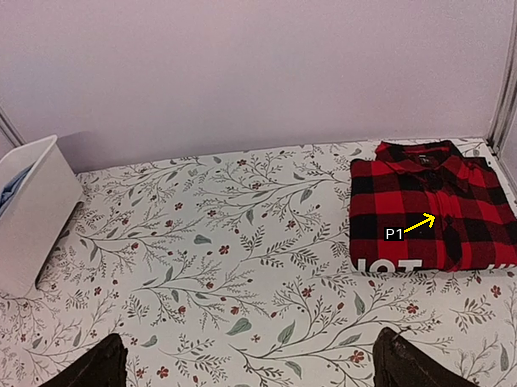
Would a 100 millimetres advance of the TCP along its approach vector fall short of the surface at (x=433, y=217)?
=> yes
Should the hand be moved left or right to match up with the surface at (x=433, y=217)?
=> Measured against the claw, the surface at (x=433, y=217) lies right.
